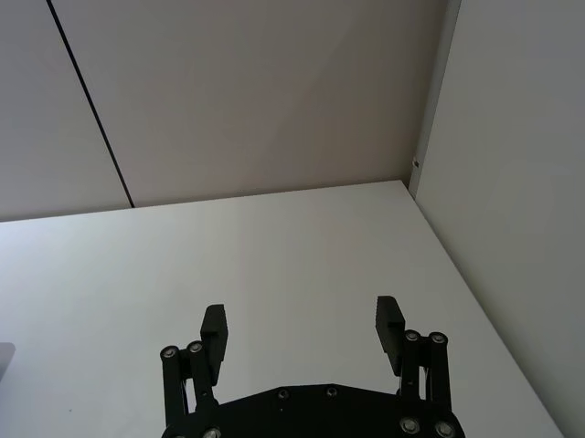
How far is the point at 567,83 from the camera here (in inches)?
10.59

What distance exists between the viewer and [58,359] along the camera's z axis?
36.2 centimetres

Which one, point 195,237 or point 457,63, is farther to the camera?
point 195,237

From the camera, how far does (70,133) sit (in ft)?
1.52

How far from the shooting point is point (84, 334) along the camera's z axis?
1.257ft

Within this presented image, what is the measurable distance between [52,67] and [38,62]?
0.01 m

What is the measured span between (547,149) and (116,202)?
0.54 metres

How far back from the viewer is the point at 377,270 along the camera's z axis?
0.43m

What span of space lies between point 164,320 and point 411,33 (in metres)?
0.44

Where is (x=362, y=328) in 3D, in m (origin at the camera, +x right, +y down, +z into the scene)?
(0.076, 0.115, 0.379)

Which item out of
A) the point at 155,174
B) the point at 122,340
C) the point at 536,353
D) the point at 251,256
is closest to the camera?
the point at 536,353

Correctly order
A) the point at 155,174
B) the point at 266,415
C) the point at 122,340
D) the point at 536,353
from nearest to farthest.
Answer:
the point at 266,415 → the point at 536,353 → the point at 122,340 → the point at 155,174

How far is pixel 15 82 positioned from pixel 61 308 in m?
0.27

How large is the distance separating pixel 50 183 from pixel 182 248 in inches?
8.62

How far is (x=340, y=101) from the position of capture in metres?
0.47

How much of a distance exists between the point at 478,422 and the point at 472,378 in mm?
39

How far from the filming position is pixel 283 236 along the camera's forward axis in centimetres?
48.5

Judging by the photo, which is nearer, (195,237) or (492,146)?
(492,146)

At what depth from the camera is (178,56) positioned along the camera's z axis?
415mm

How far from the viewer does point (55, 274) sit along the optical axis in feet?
1.47

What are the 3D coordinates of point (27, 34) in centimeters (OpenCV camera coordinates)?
(-28.3, -20.0, 38.4)

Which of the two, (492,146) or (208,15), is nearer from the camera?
(492,146)

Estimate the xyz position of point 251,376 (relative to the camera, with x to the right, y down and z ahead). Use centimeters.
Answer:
(-3.7, 15.1, 34.4)
